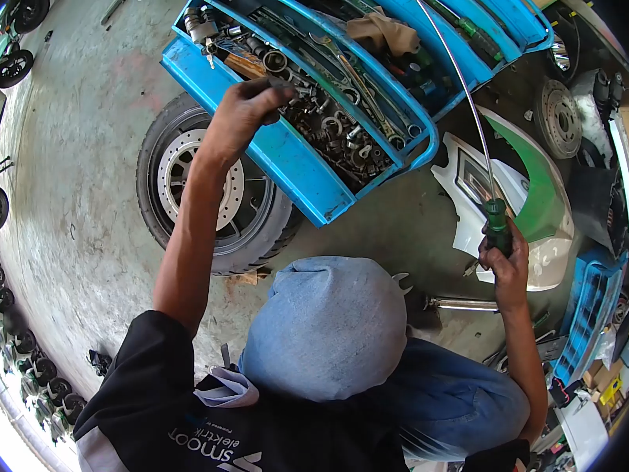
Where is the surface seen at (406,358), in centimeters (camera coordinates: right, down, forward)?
(18.6, 24.3, 41.5)

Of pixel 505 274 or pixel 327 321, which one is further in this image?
pixel 505 274

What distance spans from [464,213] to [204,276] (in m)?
0.524

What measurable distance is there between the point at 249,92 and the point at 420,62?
1.247 feet

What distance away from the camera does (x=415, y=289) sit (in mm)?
553

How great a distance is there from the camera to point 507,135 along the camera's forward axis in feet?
1.121

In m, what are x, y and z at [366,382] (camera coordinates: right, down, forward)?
(0.043, 0.116, 0.165)

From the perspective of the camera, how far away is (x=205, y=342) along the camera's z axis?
2.291 feet

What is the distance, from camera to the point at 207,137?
240 mm

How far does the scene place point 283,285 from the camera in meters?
0.213

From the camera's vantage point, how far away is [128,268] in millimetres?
657

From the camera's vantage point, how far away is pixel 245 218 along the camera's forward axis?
0.524 meters

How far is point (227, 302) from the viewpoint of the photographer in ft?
2.091

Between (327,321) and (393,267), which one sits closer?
(327,321)

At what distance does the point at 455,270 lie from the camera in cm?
54.4

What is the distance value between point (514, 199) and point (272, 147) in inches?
18.43

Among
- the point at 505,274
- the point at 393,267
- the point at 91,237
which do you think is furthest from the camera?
the point at 91,237

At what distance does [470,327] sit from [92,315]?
5.327 ft

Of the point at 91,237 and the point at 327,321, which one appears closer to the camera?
the point at 327,321

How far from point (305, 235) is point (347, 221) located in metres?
0.102

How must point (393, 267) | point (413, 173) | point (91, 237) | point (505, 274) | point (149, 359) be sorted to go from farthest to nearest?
point (91, 237) > point (393, 267) > point (413, 173) > point (505, 274) > point (149, 359)

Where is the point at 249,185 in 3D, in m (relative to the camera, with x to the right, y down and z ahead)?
(-0.142, -0.111, 0.516)

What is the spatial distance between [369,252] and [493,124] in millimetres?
412
